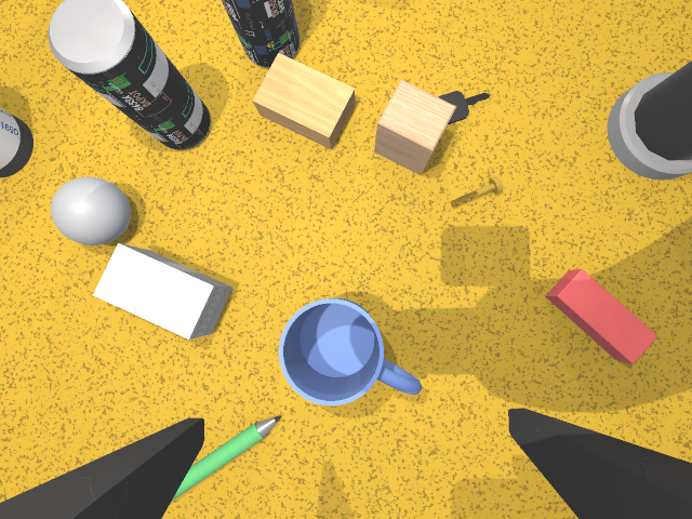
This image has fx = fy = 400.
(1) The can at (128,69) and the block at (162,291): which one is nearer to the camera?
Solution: That would be the can.
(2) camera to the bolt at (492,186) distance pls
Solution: It's about 34.9 centimetres away.
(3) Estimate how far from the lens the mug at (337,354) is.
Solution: Depth: 34.5 centimetres.
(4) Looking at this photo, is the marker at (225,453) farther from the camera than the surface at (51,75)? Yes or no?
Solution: no
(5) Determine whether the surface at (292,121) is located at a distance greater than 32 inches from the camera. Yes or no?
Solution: no
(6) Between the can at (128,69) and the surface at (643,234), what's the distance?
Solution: I get 41.9 centimetres.
